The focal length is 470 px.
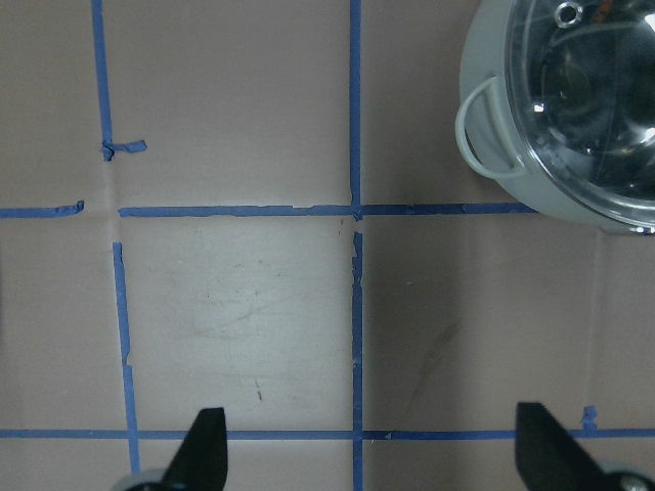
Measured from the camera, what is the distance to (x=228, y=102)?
45.0 centimetres

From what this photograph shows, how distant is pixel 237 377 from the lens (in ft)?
1.622

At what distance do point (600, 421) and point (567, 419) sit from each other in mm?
34

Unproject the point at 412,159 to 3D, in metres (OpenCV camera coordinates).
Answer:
(0.078, -0.082, 0.454)

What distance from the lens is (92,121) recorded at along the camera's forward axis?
45.6 centimetres

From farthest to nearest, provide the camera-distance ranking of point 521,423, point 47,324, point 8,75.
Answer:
point 47,324
point 8,75
point 521,423

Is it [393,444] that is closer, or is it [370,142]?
[370,142]

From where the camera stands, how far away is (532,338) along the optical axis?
480mm

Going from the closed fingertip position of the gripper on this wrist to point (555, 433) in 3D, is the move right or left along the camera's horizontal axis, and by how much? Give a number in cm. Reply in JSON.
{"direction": "right", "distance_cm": 4.7}

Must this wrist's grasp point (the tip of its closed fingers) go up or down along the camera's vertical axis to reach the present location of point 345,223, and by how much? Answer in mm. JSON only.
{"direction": "up", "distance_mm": 79}

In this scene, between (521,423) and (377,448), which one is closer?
(521,423)

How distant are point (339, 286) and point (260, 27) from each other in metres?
0.258

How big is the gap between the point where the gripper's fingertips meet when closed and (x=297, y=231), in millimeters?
319

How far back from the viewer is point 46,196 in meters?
0.469

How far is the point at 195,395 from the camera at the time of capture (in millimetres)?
499

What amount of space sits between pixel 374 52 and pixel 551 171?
0.675ft

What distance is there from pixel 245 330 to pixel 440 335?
200 mm

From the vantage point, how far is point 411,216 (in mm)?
463

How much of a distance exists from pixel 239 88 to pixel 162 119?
0.081 meters

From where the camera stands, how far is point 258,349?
1.604 ft

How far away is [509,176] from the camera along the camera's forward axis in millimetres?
332

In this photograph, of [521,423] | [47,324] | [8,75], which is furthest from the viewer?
[47,324]

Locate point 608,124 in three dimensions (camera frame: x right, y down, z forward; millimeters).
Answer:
(234, -102, 400)

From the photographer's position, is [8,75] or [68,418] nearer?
[8,75]

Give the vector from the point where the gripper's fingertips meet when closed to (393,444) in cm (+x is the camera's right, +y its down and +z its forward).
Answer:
(5.3, 15.4, 34.1)

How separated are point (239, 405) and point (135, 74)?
34.7 centimetres

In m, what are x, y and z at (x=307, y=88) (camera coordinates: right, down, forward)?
(-0.023, -0.147, 0.446)
